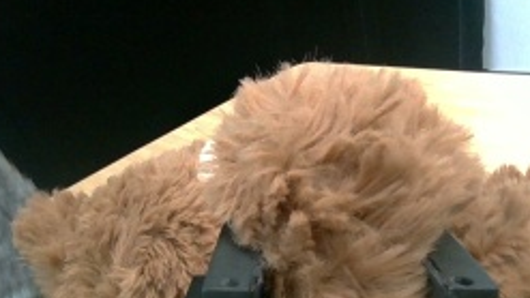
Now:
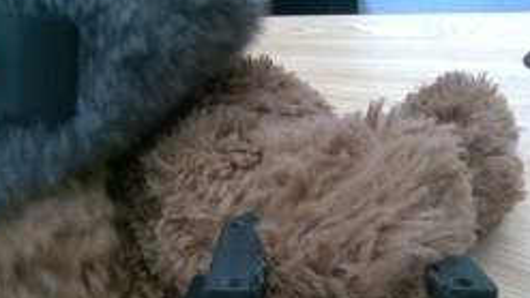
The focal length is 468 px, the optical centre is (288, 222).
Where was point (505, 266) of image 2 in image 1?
out of view
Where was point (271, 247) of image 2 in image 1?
moved
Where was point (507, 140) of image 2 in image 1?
out of view
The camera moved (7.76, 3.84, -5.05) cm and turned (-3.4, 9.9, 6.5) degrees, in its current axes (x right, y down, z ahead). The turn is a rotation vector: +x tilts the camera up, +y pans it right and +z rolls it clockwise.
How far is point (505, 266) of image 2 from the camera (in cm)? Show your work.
Match in image 1: out of view, so can't triangulate
Depth ≈ 20.8 cm
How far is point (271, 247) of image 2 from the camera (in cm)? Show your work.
Match in image 1: it moved, so can't triangulate
Depth ≈ 8.7 cm
